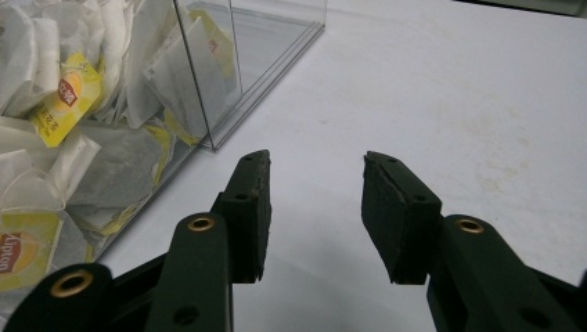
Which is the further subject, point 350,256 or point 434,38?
point 434,38

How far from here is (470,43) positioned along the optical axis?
273 mm

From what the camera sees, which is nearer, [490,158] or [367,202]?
[367,202]

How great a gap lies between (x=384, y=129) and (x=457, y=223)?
0.433 ft

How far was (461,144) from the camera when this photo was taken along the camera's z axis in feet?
0.608

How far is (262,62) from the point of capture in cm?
24.5

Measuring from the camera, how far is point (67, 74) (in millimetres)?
112

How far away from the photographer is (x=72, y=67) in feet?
0.368

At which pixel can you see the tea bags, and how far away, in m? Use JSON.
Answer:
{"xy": [62, 97], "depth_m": 0.110}

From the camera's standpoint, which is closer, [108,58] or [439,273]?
[439,273]

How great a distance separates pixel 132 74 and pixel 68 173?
4.5 centimetres

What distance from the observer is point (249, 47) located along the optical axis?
0.263 m

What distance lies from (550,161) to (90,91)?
0.236 m

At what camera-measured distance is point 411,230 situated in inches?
2.84

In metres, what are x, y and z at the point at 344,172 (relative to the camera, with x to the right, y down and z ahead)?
(0.029, 0.004, 0.171)

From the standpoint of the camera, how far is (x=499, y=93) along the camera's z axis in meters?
0.221

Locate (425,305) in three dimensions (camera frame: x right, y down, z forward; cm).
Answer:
(5.5, 5.8, 12.3)

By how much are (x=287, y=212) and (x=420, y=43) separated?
21.5 cm
